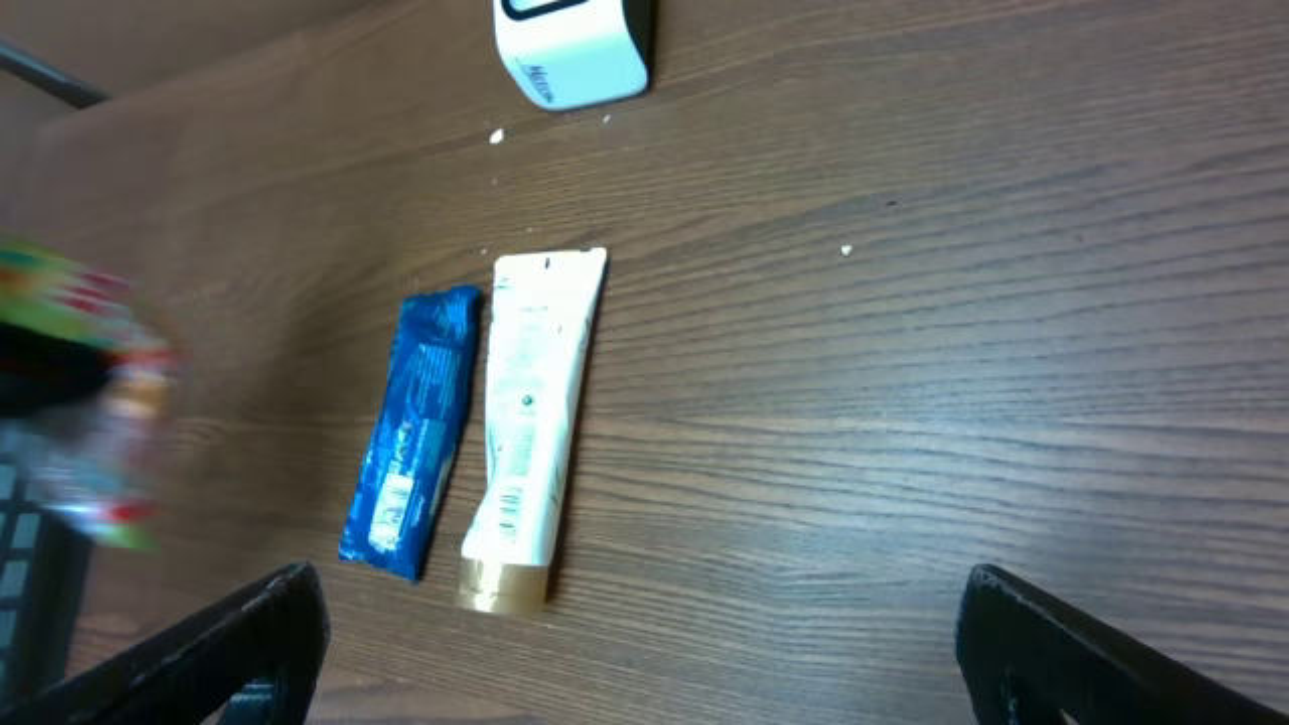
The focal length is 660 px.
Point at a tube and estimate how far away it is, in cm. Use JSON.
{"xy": [548, 282], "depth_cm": 40.2}
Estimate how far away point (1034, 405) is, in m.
0.288
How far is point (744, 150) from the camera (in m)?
0.383
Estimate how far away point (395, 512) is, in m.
0.390
